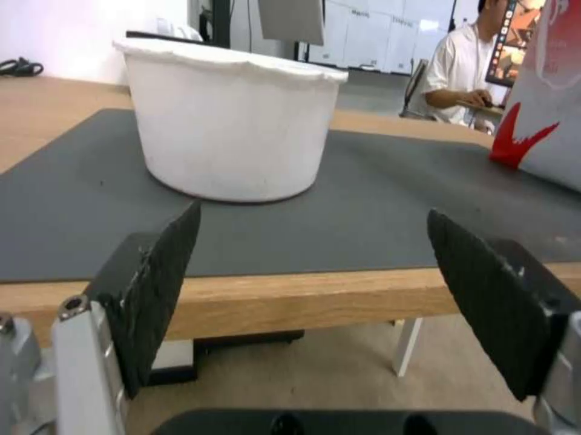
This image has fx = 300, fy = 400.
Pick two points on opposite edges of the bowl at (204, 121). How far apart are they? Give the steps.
Physical size: about 19.3 cm
Edges: (133, 108), (324, 143)
Size in pixels = sqrt((324 - 133)^2 + (143 - 108)^2) = 194 px
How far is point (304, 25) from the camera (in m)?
1.780
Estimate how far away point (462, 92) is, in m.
1.804
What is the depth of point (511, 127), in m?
0.536
